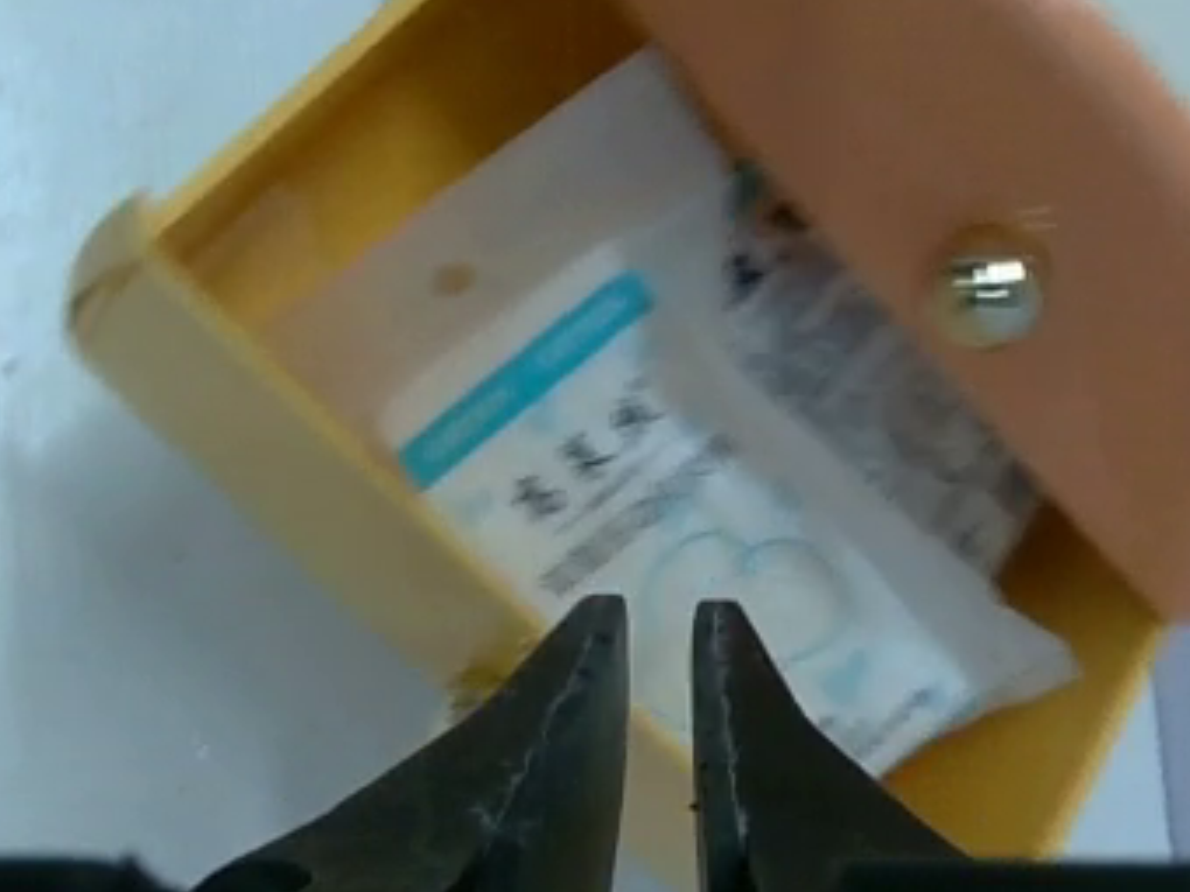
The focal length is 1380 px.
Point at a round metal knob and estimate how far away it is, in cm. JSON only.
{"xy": [985, 299], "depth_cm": 25.2}
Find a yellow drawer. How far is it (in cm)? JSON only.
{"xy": [495, 29], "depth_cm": 30.0}
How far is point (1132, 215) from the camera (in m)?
0.23
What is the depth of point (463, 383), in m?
0.28
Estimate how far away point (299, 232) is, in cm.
28.0
